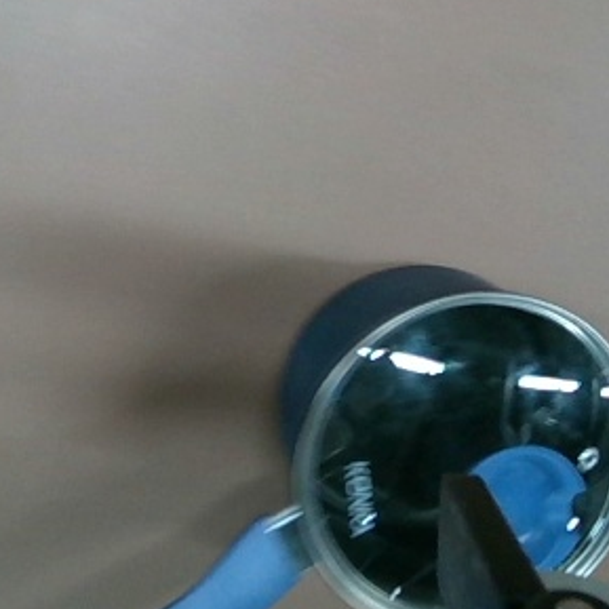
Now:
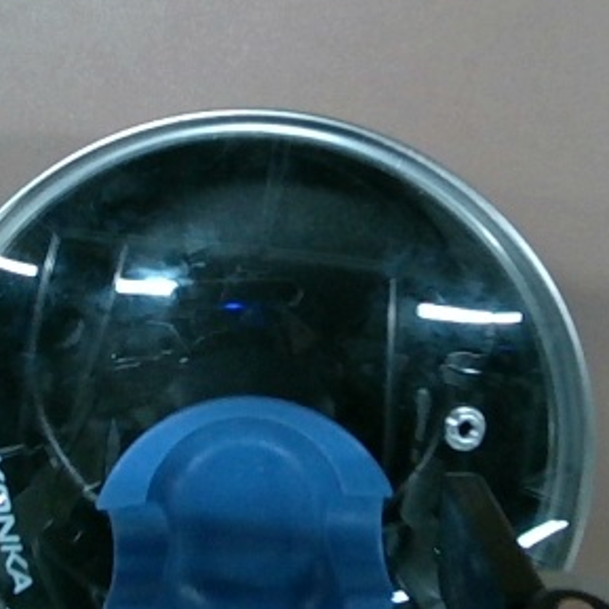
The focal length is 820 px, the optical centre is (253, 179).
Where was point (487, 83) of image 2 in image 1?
[569, 245]
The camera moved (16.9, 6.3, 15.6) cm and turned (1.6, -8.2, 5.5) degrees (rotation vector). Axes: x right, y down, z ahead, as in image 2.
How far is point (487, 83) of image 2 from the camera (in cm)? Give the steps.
Same point in image 1: (569, 245)
Lens distortion: small
Without the rotation = (569, 245) rotated by (-1.6, 8.2, -5.5) degrees = (720, 235)
Parallax in x = 720 - 487 = 233 px
Pixels from centre = 720 - 253 = 467 px
Depth = (focal length * move right - pixels from centre * move ahead) / parallax = (820 * 16.9 - 467 * 15.6) / 233 = (13858 - 7285.2) / 233 = 6572.8 / 233 = 28.2 cm
